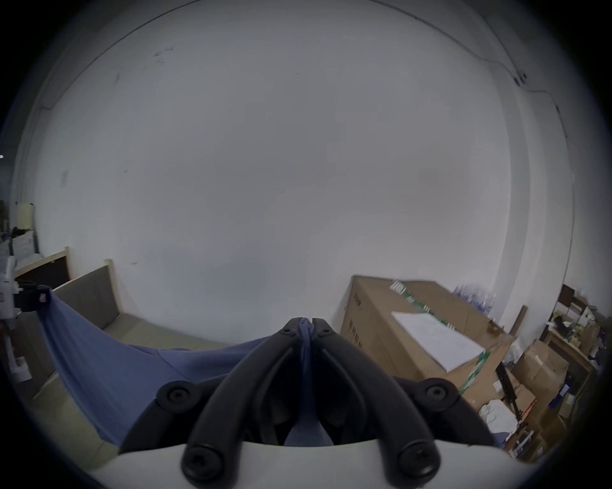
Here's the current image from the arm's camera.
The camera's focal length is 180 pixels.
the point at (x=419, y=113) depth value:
685 millimeters
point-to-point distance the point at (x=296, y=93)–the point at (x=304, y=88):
53 millimeters
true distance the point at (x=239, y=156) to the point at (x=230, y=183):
127 millimeters
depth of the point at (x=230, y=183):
727 millimeters
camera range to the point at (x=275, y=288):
843 millimeters
